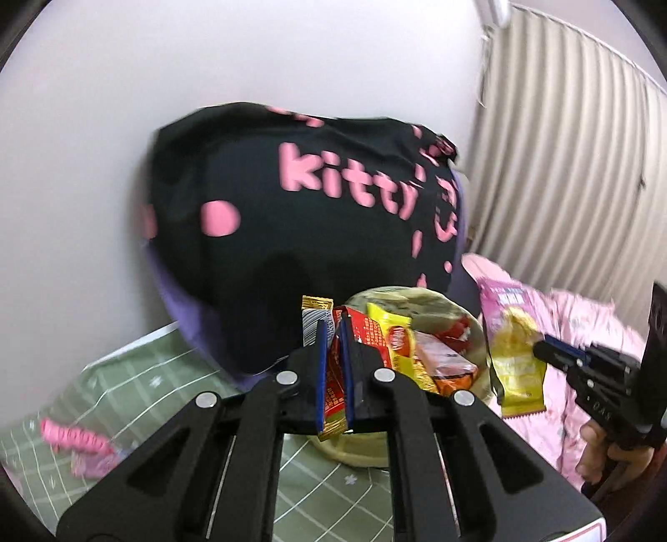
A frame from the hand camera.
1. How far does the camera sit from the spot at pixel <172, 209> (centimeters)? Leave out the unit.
20.4
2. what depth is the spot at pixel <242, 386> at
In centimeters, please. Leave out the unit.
27.8
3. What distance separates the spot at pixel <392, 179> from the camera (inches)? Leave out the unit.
15.8
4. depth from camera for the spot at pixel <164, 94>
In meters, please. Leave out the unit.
0.180
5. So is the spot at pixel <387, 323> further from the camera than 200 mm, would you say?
yes
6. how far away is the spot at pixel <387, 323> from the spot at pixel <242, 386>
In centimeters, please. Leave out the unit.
19.4
